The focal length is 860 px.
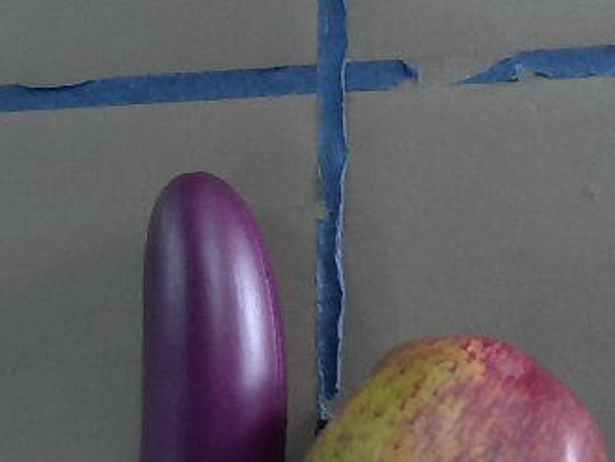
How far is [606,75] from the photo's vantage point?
0.269 meters

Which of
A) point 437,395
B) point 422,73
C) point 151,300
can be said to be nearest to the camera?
point 437,395

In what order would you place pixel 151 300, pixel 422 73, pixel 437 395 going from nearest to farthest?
pixel 437 395, pixel 151 300, pixel 422 73

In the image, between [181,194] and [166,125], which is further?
[166,125]

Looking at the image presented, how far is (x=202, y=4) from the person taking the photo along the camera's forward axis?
0.302 m

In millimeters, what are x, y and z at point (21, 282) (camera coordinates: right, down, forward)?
(-97, 18, 295)

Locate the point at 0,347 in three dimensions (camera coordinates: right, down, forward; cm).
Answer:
(-10.3, 3.9, 29.2)

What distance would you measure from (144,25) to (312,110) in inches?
2.69

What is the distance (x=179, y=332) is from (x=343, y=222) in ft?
0.217

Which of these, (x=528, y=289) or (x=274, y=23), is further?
(x=274, y=23)

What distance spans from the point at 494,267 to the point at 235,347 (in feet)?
0.276

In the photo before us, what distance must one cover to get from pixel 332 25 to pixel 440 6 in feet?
0.118

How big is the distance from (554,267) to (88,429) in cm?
15.7

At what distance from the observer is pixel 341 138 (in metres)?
0.283

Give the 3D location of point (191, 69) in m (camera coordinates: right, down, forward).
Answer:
(-0.039, -0.054, 0.298)

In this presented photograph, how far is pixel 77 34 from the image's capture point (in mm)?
310

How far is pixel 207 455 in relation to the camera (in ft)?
0.775

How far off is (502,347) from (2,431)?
0.171 m

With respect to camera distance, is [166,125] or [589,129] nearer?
[589,129]

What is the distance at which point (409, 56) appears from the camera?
0.283 metres

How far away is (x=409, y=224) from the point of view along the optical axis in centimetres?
27.2

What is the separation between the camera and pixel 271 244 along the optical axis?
28.1 centimetres

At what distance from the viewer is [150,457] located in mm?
246
